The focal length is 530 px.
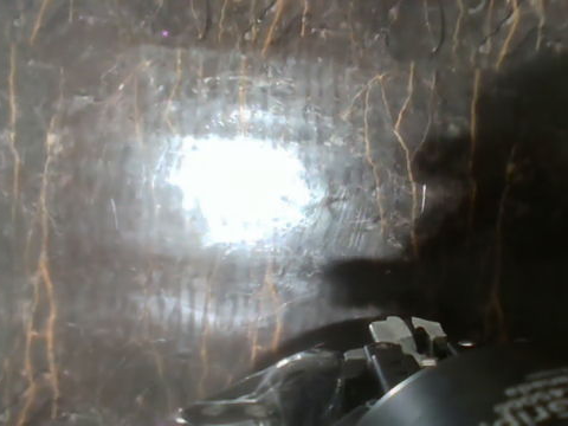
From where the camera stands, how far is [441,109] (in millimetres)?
335

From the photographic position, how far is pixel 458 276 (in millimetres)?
342

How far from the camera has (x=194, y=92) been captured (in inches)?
13.61

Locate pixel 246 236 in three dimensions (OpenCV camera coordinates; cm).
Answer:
(-2.4, 1.5, 35.0)

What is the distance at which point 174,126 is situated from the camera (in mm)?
348

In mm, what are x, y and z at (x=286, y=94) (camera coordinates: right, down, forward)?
(2, -76, 342)

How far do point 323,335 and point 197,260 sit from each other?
0.316 ft

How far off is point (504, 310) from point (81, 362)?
11.00 inches

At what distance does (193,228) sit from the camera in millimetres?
352

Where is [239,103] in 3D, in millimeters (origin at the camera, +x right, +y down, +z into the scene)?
(-28, -70, 344)

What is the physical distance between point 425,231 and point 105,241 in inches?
8.17

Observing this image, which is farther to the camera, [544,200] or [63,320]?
[63,320]

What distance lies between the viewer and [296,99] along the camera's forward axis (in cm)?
34.1

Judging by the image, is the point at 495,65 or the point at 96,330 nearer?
the point at 495,65

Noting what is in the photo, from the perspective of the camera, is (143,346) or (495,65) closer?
(495,65)

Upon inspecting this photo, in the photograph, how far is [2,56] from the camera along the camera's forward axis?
0.353 metres

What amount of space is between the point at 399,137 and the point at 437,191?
0.042 m

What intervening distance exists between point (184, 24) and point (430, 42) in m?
0.155

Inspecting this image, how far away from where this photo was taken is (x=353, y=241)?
345mm

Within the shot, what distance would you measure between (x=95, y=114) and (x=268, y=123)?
0.110 meters

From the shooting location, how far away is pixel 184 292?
0.355 m
